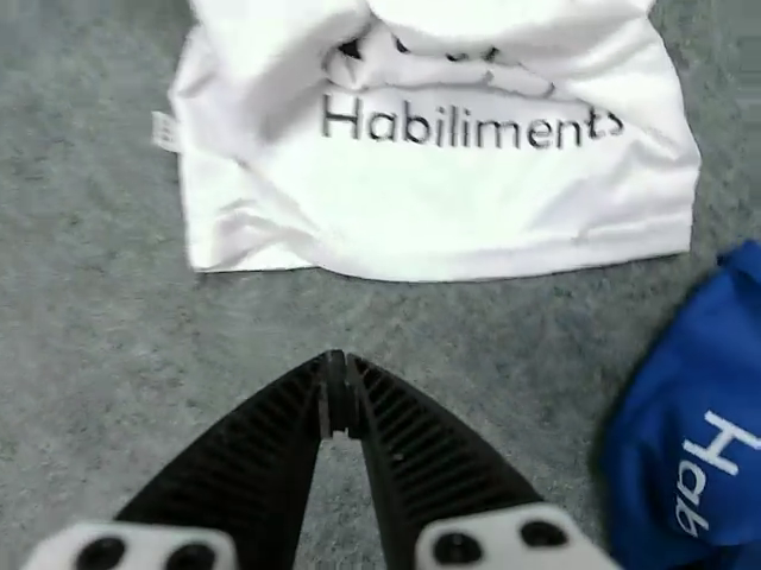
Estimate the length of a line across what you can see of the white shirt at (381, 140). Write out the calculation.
True size ≈ 22.6 cm
Edge pixels: (169, 140), (695, 140)
Size in the image = 695 - 169 = 526 px
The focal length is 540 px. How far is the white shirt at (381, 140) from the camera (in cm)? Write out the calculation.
Depth = focal length · true size / size in the image = 540 · 22.6 / 526 = 23.2 cm
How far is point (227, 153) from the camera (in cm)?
22.6
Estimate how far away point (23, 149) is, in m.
0.229
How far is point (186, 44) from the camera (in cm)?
23.1
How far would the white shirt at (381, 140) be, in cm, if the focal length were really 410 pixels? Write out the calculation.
Depth = focal length · true size / size in the image = 410 · 22.6 / 526 = 17.6 cm
